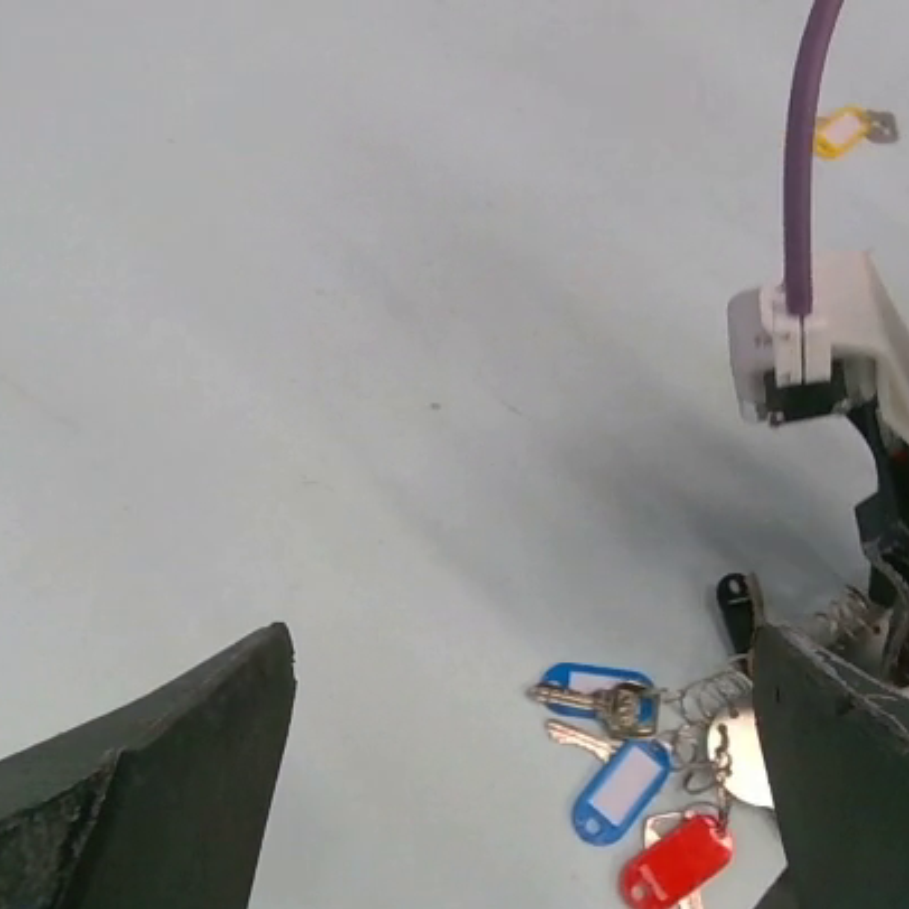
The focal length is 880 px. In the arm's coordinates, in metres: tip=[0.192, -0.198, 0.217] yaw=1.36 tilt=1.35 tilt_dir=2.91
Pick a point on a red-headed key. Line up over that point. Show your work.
Red-headed key: pixel (692, 851)
Spot straight below the gripper: (470, 834)
Error right in the picture ≈ 0.085 m
Error up in the picture ≈ -0.006 m
Picture right, in the arm's axes = (cos(yaw), sin(yaw)) = (cos(1.36), sin(1.36)) = (0.209, 0.978)
Picture up, in the arm's axes = (-sin(yaw), cos(yaw)) = (-0.978, 0.209)
Move = error right · picture right + error up · picture up = 0.085 · (0.209, 0.978) + (-0.006) · (-0.978, 0.209) = (0.024, 0.082) m
Target = tip + move = (0.192, -0.198) + (0.024, 0.082) = (0.216, -0.116) m
Length of the move = √(0.024² + 0.082²) = 0.085 m
Lined up to begin with (within 0.02 m)? 0.085 ≥ 0.02, so no
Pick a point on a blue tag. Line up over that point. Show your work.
Blue tag: pixel (628, 782)
Spot straight below the gripper: (470, 834)
Error right in the picture ≈ 0.062 m
Error up in the picture ≈ 0.020 m
Picture right, in the arm's axes = (cos(yaw), sin(yaw)) = (cos(1.36), sin(1.36)) = (0.209, 0.978)
Picture up, in the arm's axes = (-sin(yaw), cos(yaw)) = (-0.978, 0.209)
Move = error right · picture right + error up · picture up = 0.062 · (0.209, 0.978) + 0.020 · (-0.978, 0.209) = (-0.007, 0.065) m
Target = tip + move = (0.192, -0.198) + (-0.007, 0.065) = (0.185, -0.133) m
Length of the move = √((-0.007)² + 0.065²) = 0.065 m
Lined up to begin with (within 0.02 m)? 0.065 ≥ 0.02, so no
